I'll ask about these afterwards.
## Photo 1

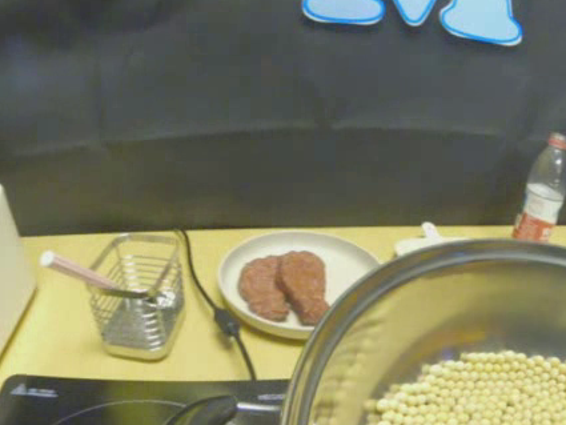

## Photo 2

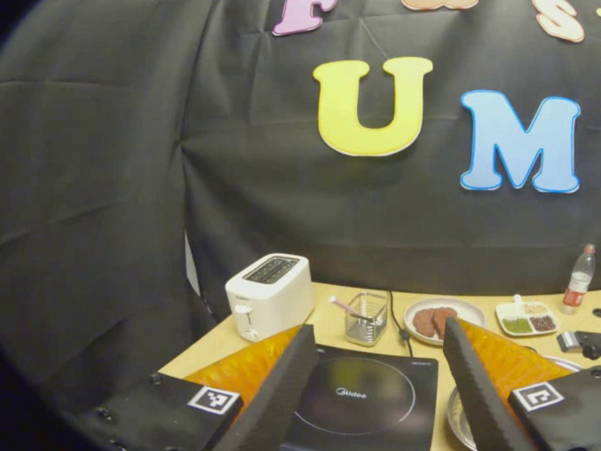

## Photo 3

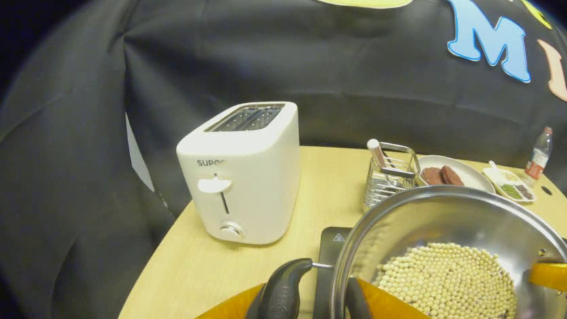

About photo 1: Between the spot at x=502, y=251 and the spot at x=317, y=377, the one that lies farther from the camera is the spot at x=502, y=251.
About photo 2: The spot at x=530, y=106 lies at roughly 0.52 m from the camera.
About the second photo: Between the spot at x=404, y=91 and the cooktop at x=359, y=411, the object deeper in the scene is the spot at x=404, y=91.
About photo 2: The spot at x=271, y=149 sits 0.87 m from the camera.
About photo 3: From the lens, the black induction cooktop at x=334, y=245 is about 0.24 m away.
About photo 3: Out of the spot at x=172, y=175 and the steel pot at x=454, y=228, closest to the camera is the steel pot at x=454, y=228.
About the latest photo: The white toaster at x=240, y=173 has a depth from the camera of 0.24 m.
